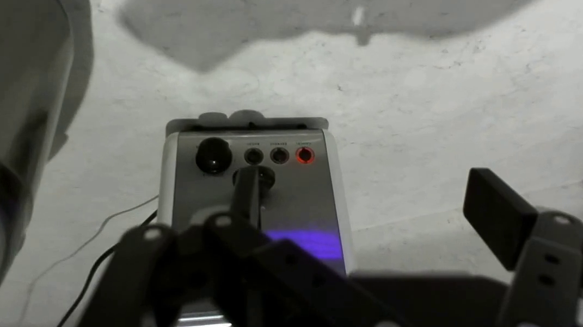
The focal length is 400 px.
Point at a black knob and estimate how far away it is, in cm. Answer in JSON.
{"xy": [214, 155], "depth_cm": 32.5}
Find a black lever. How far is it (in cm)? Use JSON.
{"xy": [267, 177], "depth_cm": 32.7}
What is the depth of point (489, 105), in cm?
39.2
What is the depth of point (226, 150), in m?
0.333
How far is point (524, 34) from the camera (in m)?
0.312
